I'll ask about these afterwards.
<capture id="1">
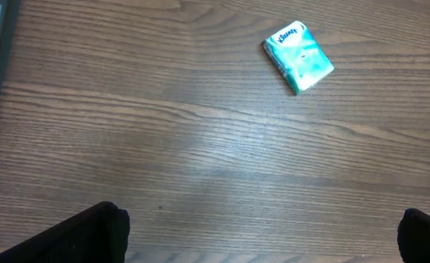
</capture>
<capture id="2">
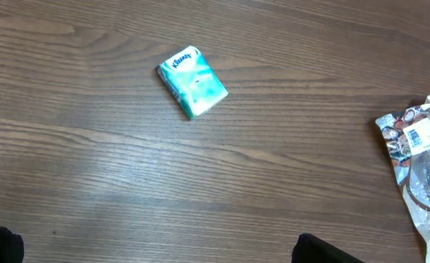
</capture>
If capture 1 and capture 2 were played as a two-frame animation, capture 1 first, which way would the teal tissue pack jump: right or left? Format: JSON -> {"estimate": "left"}
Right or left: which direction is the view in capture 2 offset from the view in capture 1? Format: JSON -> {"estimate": "right"}
